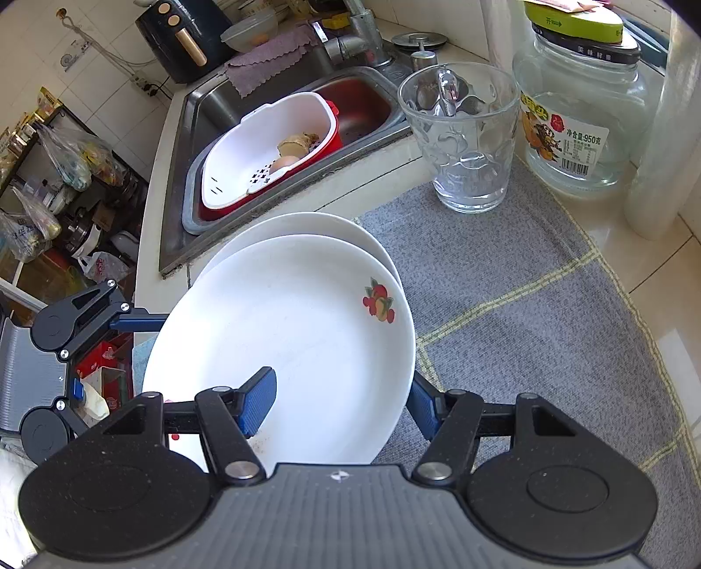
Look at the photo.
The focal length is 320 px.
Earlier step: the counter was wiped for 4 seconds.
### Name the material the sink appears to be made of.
Stainless steel

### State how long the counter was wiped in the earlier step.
The counter was wiped for 4 seconds.

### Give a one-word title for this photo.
Kitchen

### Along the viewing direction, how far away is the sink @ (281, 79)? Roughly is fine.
69cm from the camera.

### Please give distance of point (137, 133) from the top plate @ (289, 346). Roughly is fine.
Somewhere around 186cm.

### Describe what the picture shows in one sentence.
A black gripper with blue fingertips is at a white dish with a fruit design on a kitchen counter, near a sink, a grey mat, a clear cup and a large jar.

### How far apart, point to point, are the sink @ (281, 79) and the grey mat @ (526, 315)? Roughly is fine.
The distance is about 82cm.

